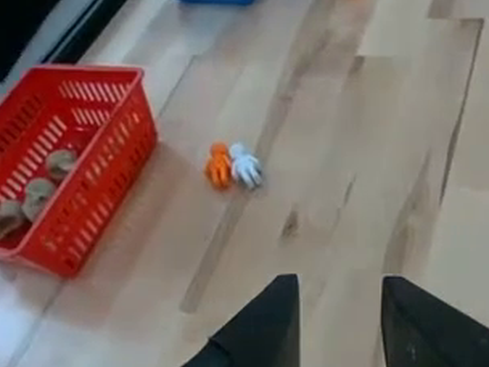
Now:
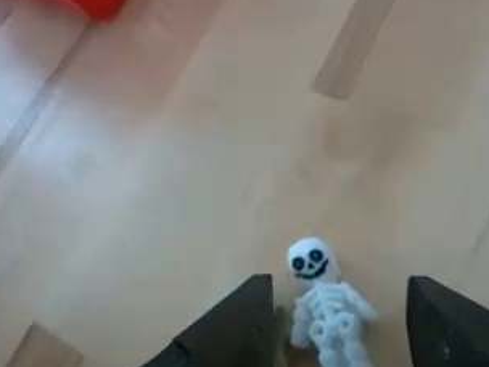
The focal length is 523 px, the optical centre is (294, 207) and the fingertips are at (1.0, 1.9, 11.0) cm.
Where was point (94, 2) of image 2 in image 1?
[65, 270]
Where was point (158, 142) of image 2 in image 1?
[102, 344]
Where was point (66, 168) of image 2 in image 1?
[48, 365]
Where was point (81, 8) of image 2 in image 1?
[57, 275]
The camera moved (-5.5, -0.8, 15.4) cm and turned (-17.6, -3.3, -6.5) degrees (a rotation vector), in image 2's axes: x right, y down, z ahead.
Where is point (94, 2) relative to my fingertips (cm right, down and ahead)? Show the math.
In image 1: (65, 270)
Lens distortion: small
With the camera's turn undone = (65, 270) rotated by (17.6, 3.3, 6.5) degrees = (100, 84)
Shift in y = 84 - 2 = 82 px
Pixels from centre = 84 - 207 = -123 px
Depth = (focal length * move down - pixels from centre * move ahead) / shift = (523 * (-0.8) - (-123) * 15.4) / 82 = (-418.4 - (-1894.2)) / 82 = 1475.8 / 82 = 18.0 cm
Right of the camera = (x - centre x) * depth / focal length = (94 - 294) * 18.0 / 523 = -6.9 cm
Down from the camera = (y - centre y) * depth / focal length = (2 - 207) * 18.0 / 523 = -7.1 cm
Offset = (right, down, depth) - fingertips = (-6.9, -7.1, 18.0) - (1.0, 1.9, 11.0) = (-7.9, -9.0, 7.0) cm
Between the fingers? no
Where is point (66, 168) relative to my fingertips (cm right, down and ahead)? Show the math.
In image 1: (48, 365)
Lens distortion: small, but the point shifts too little to triangulate reliably
Estimated depth ~ 16.9 cm
Right of the camera = (x - centre x) * depth / focal length = (66 - 294) * 16.9 / 523 = -7.4 cm
Down from the camera = (y - centre y) * depth / focal length = (168 - 207) * 16.9 / 523 = -1.3 cm
Offset = (right, down, depth) - fingertips = (-7.4, -1.3, 16.9) - (1.0, 1.9, 11.0) = (-8.4, -3.2, 5.9) cm
Between the fingers? no
